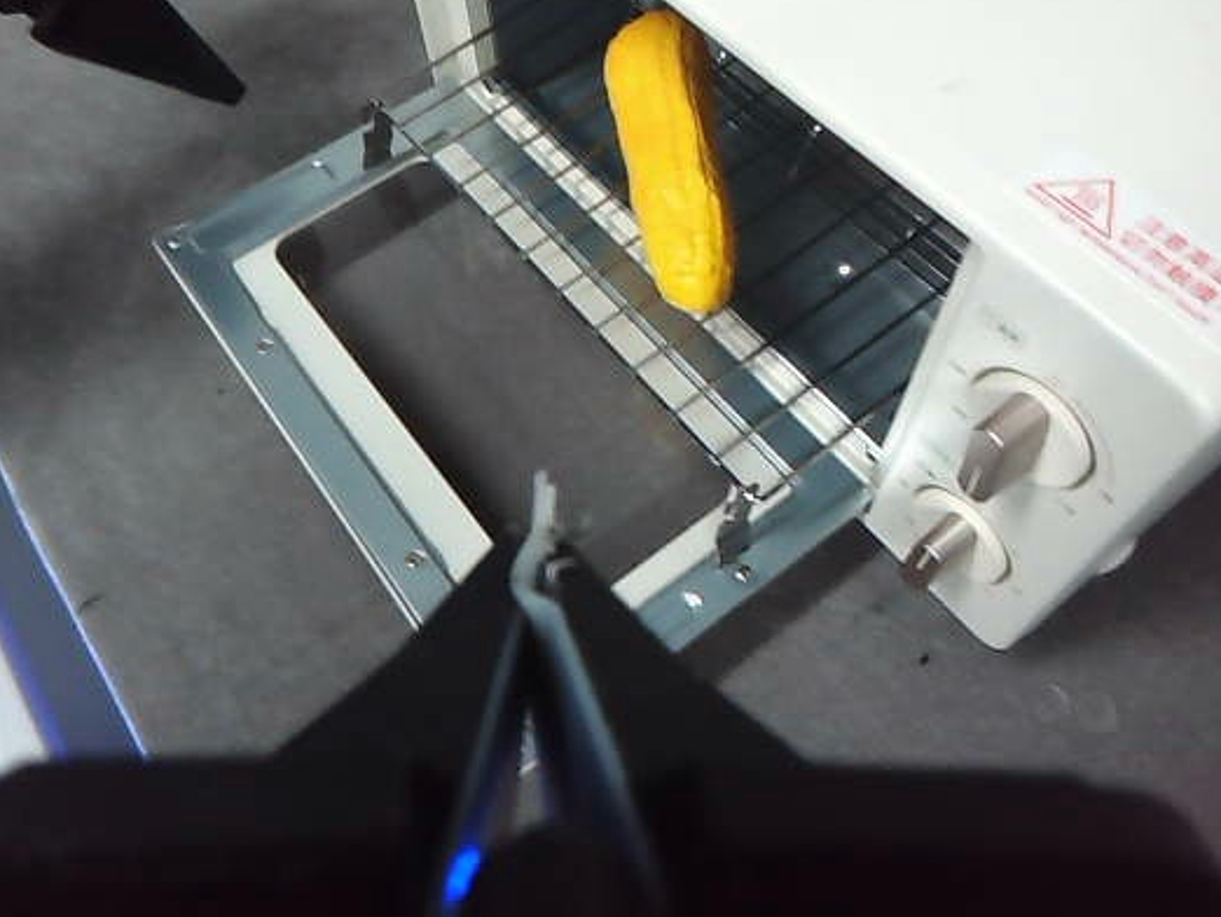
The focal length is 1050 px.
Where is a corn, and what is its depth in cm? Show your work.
Pixel: (660, 90)
Edge pixels: (628, 169), (716, 156)
Span in pixels = √((716 − 628)² + (169 − 156)²) = 89 px
True span ≈ 3.4 cm
Depth = focal length × true span / span in pixels = 1050 × 3.4 / 89 = 40.1 cm
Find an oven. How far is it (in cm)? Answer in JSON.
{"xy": [988, 345], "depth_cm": 27.2}
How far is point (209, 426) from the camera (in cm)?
47.9
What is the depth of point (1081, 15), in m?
0.282
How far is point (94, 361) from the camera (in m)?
0.502
